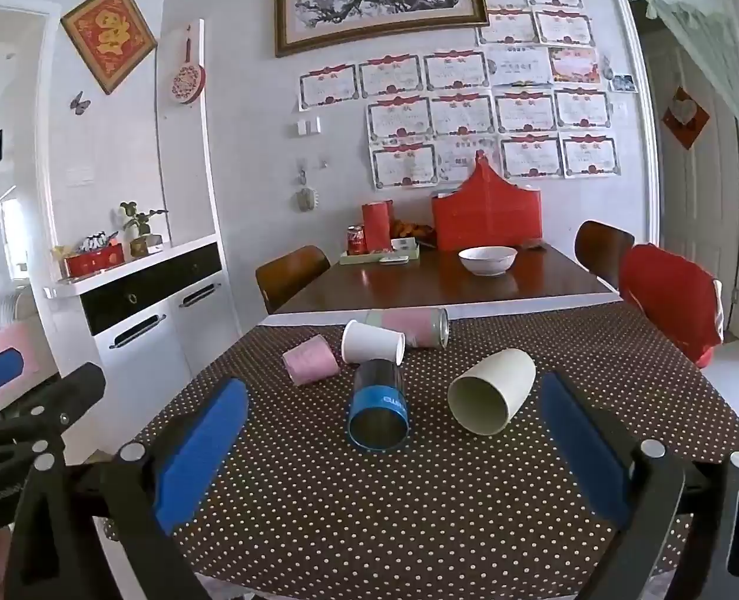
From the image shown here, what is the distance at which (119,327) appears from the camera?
1107 millimetres

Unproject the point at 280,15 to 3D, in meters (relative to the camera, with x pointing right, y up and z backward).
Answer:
(-0.460, 1.356, -1.308)

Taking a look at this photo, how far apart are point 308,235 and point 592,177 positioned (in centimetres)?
133.6

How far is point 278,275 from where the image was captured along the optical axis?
1.169 metres

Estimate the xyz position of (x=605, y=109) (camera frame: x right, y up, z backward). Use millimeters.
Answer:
(1038, 830, -1189)

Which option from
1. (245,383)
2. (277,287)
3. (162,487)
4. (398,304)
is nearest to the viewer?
(162,487)

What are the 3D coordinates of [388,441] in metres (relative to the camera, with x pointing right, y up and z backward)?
(0.020, -0.163, -0.393)

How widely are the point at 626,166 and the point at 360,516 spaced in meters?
1.701

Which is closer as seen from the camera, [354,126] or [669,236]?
[354,126]

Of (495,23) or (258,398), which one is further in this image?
(495,23)

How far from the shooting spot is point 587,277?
0.831 m

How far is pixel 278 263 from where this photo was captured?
1.198 m

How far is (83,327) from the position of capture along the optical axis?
97.5 cm

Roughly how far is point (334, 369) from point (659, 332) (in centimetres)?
57.6

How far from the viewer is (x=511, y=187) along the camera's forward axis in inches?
48.11

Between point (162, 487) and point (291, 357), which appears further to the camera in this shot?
point (291, 357)

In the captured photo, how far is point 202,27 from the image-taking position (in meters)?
1.378

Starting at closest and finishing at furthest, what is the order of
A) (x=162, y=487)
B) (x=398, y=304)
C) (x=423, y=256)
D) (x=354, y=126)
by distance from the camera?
(x=162, y=487) < (x=398, y=304) < (x=423, y=256) < (x=354, y=126)

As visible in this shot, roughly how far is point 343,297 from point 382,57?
111.5cm

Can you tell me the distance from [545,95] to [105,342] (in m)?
1.998

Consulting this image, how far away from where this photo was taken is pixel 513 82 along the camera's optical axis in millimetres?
1251

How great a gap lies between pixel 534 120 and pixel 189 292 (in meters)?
1.712

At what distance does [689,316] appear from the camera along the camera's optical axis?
51.6 centimetres
